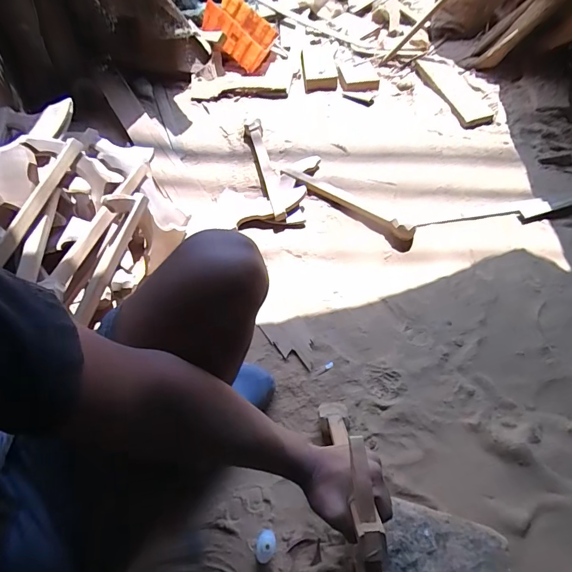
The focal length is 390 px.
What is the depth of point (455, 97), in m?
1.20
